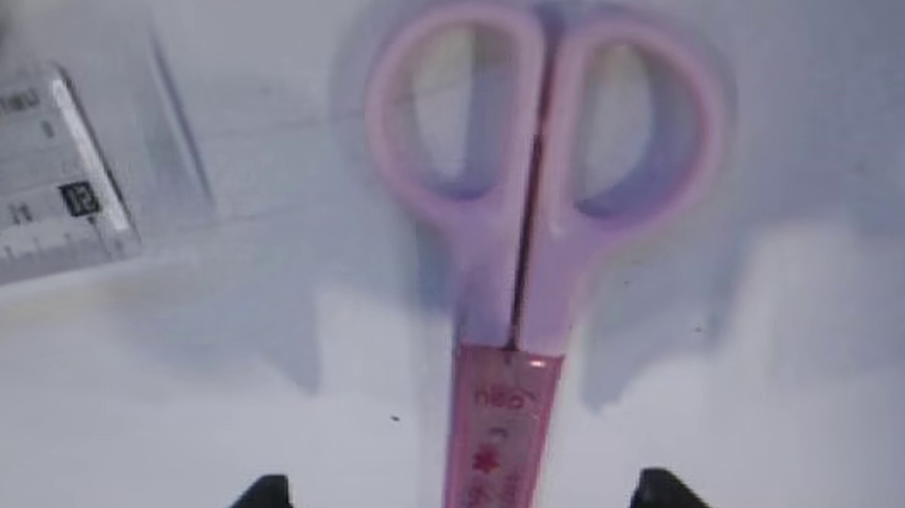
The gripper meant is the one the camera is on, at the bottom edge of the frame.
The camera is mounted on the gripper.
- the ruler located at <9, 183> z-depth: 12.6 cm
- lateral gap from the jaws to the ruler located at <9, 183>: left 6.6 cm
